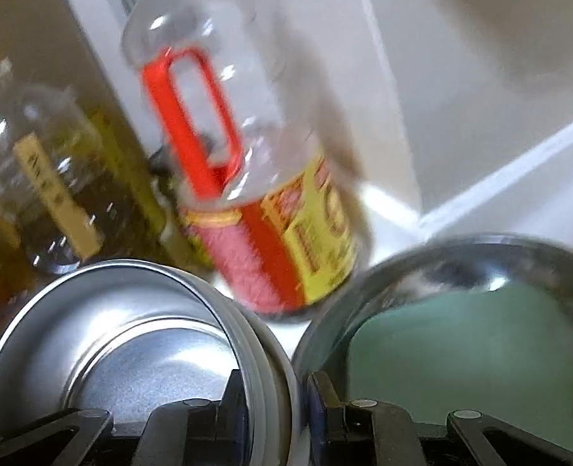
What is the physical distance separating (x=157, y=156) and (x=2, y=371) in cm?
32.4

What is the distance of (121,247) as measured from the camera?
360mm

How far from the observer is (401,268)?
1.024 feet

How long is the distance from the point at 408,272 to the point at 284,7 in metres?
0.227

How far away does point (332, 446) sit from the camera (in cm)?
8.9

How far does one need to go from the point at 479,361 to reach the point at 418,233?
103 millimetres

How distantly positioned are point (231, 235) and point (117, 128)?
0.223 metres

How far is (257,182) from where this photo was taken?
305mm

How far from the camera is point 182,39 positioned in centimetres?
26.5

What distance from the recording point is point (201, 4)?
0.260m

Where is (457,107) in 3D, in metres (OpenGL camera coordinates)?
(0.121, 0.090, -0.310)

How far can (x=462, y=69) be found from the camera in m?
0.298

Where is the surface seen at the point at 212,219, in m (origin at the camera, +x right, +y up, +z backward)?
(-0.051, 0.009, -0.319)

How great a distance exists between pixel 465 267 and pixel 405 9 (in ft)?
0.563

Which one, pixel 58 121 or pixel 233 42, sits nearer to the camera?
pixel 233 42

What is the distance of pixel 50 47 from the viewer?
48.9cm

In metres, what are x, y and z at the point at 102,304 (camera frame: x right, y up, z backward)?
(-0.066, -0.025, -0.159)

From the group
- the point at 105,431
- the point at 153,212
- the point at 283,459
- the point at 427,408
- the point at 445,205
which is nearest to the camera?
the point at 105,431

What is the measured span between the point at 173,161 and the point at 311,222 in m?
0.110

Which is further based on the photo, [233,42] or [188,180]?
[188,180]

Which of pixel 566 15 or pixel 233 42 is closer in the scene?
pixel 233 42

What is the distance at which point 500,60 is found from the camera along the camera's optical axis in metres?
0.309

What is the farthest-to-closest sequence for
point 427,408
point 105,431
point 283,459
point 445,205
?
point 445,205, point 427,408, point 283,459, point 105,431
